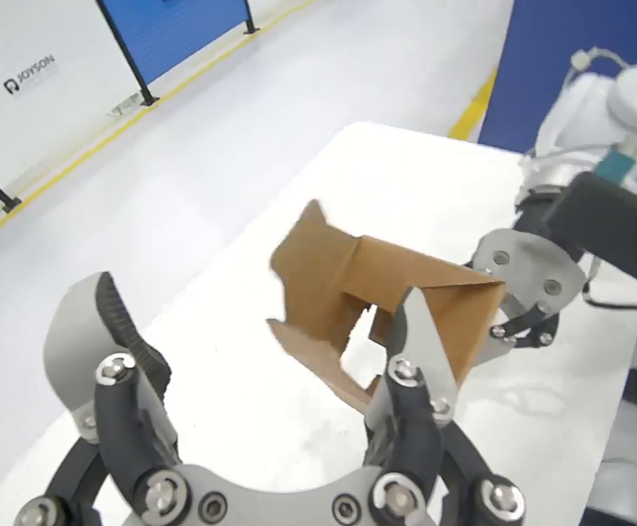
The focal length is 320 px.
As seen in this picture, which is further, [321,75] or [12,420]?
[321,75]

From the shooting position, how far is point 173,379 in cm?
43.0

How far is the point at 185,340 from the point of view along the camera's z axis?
468mm

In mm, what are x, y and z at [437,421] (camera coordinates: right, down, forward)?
(30, 40, 80)

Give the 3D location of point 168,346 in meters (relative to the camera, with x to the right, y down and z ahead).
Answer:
(-0.236, 0.131, 0.463)

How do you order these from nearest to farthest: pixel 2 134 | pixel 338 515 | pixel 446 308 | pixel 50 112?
pixel 338 515 → pixel 446 308 → pixel 2 134 → pixel 50 112

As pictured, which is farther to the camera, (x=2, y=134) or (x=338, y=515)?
(x=2, y=134)

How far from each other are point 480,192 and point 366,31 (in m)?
2.897

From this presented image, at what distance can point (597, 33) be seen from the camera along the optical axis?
3.373 ft

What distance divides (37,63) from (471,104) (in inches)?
109.01

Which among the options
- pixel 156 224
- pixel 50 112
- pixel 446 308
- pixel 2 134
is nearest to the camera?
pixel 446 308

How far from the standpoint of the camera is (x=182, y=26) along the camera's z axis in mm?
2609

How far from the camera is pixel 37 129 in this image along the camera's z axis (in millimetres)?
2012

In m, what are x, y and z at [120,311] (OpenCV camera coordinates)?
(-0.062, 0.015, 0.090)

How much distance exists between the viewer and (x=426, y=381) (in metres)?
0.090

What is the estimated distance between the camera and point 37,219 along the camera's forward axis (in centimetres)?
187.3

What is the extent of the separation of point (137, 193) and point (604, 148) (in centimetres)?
215.0

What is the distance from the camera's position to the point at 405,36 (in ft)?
8.692

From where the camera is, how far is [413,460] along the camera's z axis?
6.9cm

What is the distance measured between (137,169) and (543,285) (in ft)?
7.805

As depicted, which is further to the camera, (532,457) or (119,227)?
(119,227)

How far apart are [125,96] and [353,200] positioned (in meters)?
2.746

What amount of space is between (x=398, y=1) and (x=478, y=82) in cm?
174.0
